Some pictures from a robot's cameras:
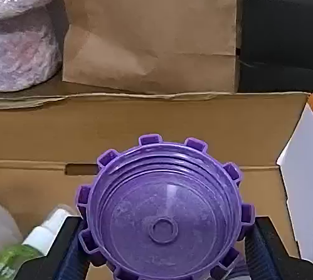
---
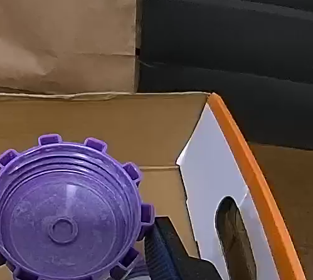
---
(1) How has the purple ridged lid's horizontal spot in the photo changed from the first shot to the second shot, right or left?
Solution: left
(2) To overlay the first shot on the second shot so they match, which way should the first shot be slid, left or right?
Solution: left
